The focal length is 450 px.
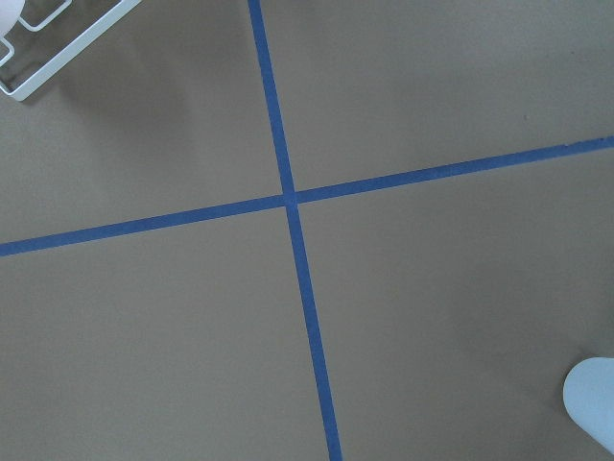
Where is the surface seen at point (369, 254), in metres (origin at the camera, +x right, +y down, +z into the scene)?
(0.051, 0.018, 0.362)

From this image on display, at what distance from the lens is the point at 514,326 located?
359mm

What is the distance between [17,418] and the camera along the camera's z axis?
13.76 inches

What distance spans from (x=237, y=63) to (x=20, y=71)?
7.07 inches

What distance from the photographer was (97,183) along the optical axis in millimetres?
363

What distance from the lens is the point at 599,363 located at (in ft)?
1.094

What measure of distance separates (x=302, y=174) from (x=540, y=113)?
0.674 ft

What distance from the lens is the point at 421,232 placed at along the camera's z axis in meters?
0.364

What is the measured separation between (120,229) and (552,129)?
365 mm

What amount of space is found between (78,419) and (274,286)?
0.186 meters

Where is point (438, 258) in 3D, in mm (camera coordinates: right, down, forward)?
(107, 21, 362)

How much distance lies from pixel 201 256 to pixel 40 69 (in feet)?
0.653

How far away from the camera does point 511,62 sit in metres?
0.376

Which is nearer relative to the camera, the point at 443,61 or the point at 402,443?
the point at 402,443

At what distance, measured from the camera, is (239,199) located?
364 millimetres

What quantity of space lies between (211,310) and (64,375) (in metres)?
0.126

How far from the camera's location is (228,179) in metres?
0.365

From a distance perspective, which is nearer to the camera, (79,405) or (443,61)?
(79,405)

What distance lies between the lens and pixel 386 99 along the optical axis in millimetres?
372

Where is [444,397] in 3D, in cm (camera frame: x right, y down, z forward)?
(10.9, 13.0, 35.4)
